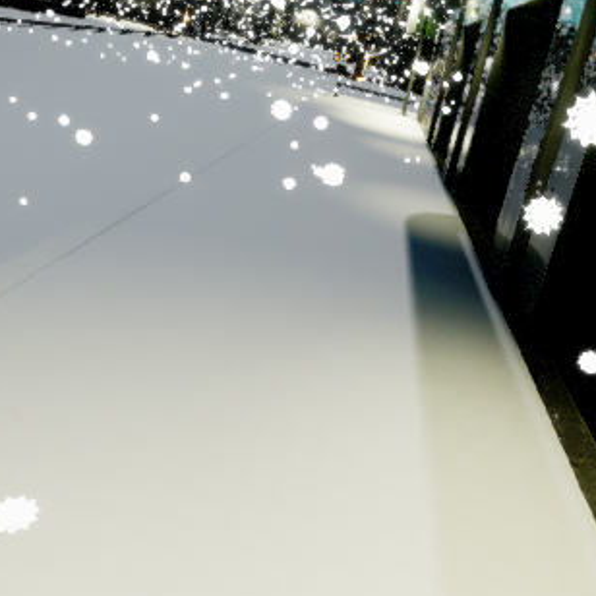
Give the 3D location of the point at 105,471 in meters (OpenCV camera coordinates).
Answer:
(-1.12, 1.02, 4.11)

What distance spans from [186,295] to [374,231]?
4.37 meters

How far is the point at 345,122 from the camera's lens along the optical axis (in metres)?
22.8

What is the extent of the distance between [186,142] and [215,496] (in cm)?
1204

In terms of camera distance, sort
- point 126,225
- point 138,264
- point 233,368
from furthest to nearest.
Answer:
point 126,225
point 138,264
point 233,368

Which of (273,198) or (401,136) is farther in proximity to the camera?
(401,136)

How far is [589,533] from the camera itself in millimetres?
4209

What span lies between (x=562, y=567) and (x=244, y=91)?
85.6 feet

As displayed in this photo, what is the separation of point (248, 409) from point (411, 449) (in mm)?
1274

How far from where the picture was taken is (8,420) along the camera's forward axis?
439 centimetres

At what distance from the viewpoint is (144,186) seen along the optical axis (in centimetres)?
1051

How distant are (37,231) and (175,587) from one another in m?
5.83

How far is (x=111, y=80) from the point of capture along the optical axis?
21584 millimetres

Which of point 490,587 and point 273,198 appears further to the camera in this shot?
point 273,198

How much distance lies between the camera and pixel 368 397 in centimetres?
537

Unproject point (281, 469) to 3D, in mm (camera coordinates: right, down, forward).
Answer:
(-69, 1121, 4355)

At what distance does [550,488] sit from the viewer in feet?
15.0

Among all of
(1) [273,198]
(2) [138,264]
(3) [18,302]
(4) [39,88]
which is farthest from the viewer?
(4) [39,88]

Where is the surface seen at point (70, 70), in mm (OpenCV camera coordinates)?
(-7453, -7762, 21609)

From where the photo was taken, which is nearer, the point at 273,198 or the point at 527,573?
the point at 527,573

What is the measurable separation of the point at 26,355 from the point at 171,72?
2537 centimetres

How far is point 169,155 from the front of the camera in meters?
13.2

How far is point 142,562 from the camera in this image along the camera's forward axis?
3.55 m
